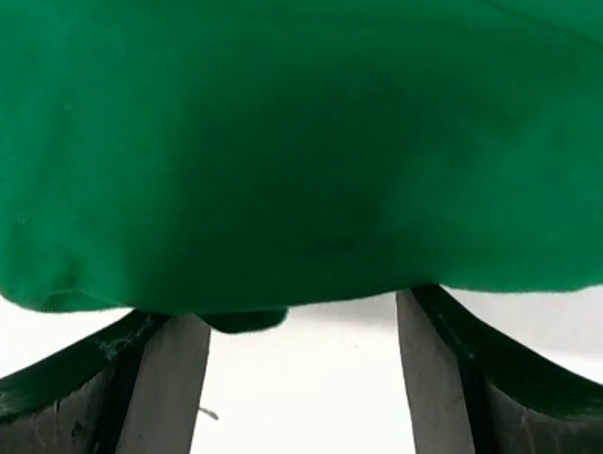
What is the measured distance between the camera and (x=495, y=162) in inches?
4.83

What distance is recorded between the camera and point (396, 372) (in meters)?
0.199

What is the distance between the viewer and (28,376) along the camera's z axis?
0.086m

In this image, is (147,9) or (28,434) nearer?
(28,434)

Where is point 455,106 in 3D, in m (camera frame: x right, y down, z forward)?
(0.030, -0.024, 0.117)

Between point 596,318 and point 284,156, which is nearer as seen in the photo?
point 284,156

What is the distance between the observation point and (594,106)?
0.378 ft

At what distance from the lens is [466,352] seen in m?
0.092

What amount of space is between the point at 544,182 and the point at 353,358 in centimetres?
9.6

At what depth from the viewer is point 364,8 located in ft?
0.366

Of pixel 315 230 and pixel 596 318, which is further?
pixel 596 318

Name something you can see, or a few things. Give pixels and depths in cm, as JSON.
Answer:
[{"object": "bright green soft cloth t-shirt", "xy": [368, 61], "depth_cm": 11.4}]

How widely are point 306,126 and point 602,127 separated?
0.194 feet

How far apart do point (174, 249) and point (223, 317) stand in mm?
25

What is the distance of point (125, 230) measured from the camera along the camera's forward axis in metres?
0.119

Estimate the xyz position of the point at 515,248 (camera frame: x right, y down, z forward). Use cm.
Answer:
(4.9, 0.5, 13.7)

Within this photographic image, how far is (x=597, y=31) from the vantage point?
110 millimetres

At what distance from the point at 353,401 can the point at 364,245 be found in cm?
10.0
